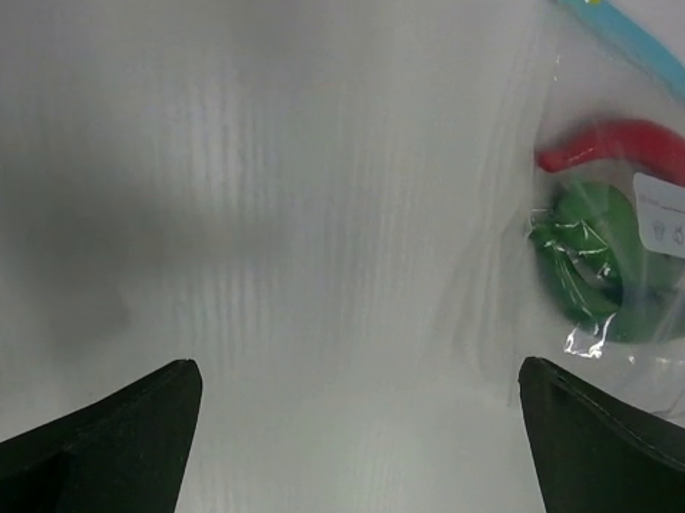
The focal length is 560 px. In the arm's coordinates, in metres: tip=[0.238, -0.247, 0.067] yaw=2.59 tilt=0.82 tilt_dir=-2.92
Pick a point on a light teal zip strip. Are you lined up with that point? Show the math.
Light teal zip strip: pixel (602, 17)
Going straight down, the gripper lands at: (266, 318)
Offset right in the image ≈ 0.163 m
Offset up in the image ≈ 0.103 m
Image right, in the arm's axes = (cos(yaw), sin(yaw)) = (cos(2.59), sin(2.59)) = (-0.852, 0.524)
Image up, in the arm's axes = (-sin(yaw), cos(yaw)) = (-0.524, -0.852)
Move = offset right × image right + offset up × image up = 0.163 × (-0.852, 0.524) + 0.103 × (-0.524, -0.852) = (-0.193, -0.002) m
Target = tip + move = (0.238, -0.247) + (-0.193, -0.002) = (0.045, -0.249) m
Distance to move = √((-0.193)² + (-0.002)²) = 0.193 m
Lined up (within 0.02 m)? 0.193 ≥ 0.02, so no
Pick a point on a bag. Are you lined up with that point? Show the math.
Bag: pixel (625, 225)
Going straight down, the gripper lands at: (266, 318)
Offset right in the image ≈ 0.162 m
Offset up in the image ≈ 0.017 m
Image right, in the arm's axes = (cos(yaw), sin(yaw)) = (cos(2.59), sin(2.59)) = (-0.852, 0.524)
Image up, in the arm's axes = (-sin(yaw), cos(yaw)) = (-0.524, -0.852)
Move = offset right × image right + offset up × image up = 0.162 × (-0.852, 0.524) + 0.017 × (-0.524, -0.852) = (-0.147, 0.070) m
Target = tip + move = (0.238, -0.247) + (-0.147, 0.070) = (0.091, -0.177) m
Distance to move = √((-0.147)² + 0.070²) = 0.163 m
Lined up (within 0.02 m)? 0.163 ≥ 0.02, so no
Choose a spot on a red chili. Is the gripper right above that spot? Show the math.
Red chili: pixel (641, 142)
Going straight down, the gripper lands at: (266, 318)
Offset right in the image ≈ 0.188 m
Offset up in the image ≈ 0.051 m
Image right, in the arm's axes = (cos(yaw), sin(yaw)) = (cos(2.59), sin(2.59)) = (-0.852, 0.524)
Image up, in the arm's axes = (-sin(yaw), cos(yaw)) = (-0.524, -0.852)
Move = offset right × image right + offset up × image up = 0.188 × (-0.852, 0.524) + 0.051 × (-0.524, -0.852) = (-0.187, 0.055) m
Target = tip + move = (0.238, -0.247) + (-0.187, 0.055) = (0.051, -0.192) m
Distance to move = √((-0.187)² + 0.055²) = 0.195 m
Lined up (within 0.02 m)? 0.195 ≥ 0.02, so no
